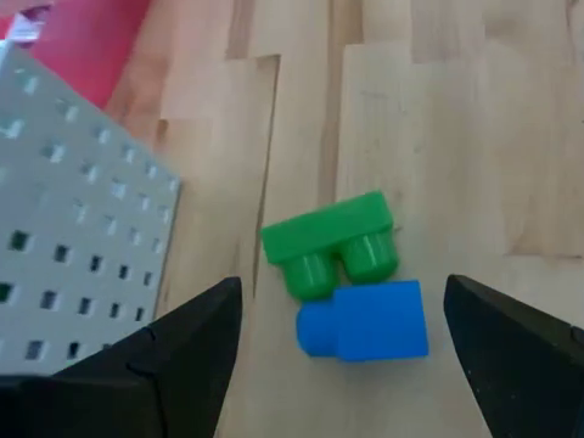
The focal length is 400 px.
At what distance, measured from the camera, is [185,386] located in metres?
0.07

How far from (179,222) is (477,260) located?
0.17 metres

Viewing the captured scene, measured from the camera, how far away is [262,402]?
20.1cm

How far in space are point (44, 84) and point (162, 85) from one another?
5.44 inches

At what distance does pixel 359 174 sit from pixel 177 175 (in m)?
0.12

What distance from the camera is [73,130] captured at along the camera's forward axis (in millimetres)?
179

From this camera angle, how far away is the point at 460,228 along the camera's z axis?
0.20m

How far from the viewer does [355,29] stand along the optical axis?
0.862 ft

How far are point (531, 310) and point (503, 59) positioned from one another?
0.653 ft

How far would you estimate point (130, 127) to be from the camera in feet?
0.96

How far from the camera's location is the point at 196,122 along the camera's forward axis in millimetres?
275

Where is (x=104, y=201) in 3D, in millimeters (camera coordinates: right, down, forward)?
(-91, -9, 196)

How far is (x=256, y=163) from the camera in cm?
25.0

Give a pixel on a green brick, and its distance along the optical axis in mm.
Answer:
[330,245], 186 mm

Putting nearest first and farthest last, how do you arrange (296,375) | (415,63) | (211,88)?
(296,375) → (415,63) → (211,88)

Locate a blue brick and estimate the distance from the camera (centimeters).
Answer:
(364, 324), 17.0 centimeters

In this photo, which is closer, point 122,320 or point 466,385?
point 466,385

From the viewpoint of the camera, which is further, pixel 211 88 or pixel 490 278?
pixel 211 88

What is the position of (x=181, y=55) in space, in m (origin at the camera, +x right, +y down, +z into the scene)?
(-0.083, -0.124, 0.301)
